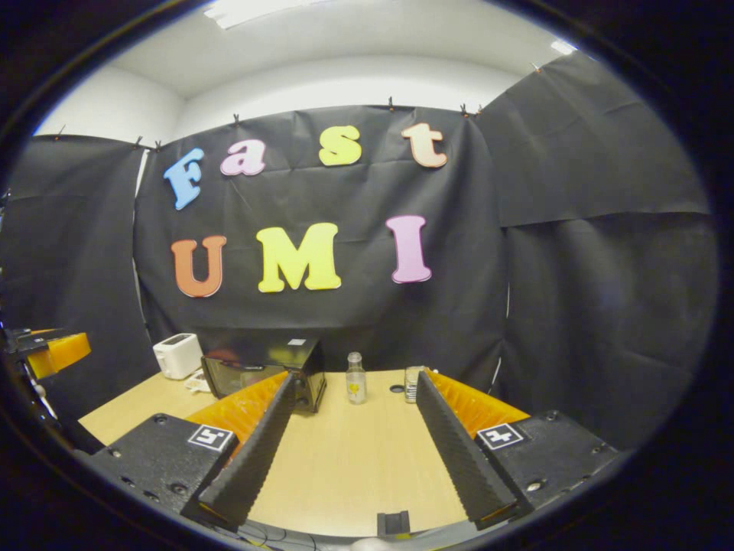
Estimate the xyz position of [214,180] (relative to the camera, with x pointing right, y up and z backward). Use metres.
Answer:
(-0.805, 0.586, -1.036)

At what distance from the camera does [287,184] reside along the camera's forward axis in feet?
3.535

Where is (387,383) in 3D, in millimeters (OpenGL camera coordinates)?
(80, -447, -816)

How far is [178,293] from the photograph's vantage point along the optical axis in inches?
40.02

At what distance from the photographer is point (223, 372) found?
0.633 metres

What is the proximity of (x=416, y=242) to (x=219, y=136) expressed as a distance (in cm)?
132.8

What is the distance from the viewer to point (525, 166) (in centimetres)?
77.9

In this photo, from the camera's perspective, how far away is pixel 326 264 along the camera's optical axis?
105.2cm

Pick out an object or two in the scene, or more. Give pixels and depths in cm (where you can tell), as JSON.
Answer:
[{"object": "oven", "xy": [264, 374]}, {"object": "table", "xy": [357, 459], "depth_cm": 41.2}]

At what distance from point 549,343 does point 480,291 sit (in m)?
0.410

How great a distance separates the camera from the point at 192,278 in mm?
1024

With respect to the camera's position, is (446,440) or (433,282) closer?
(446,440)

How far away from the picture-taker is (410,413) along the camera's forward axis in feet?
1.983

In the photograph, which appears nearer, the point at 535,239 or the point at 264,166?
the point at 535,239

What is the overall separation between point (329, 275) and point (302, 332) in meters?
0.308

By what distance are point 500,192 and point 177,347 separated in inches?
65.74

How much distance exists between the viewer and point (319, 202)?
107.5 centimetres
